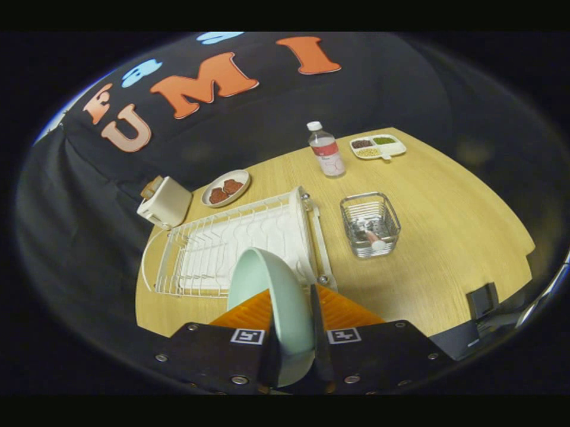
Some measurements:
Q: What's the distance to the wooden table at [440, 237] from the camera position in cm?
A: 26.7 cm
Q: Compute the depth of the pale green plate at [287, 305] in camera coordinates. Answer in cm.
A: 9.7 cm
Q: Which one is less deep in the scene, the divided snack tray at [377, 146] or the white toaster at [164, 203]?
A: The divided snack tray
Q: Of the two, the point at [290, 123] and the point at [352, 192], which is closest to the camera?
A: The point at [352, 192]
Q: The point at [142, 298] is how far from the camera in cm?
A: 50.3 cm
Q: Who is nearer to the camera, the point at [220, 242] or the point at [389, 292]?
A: The point at [389, 292]
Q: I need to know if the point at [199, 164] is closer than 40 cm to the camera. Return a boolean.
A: False
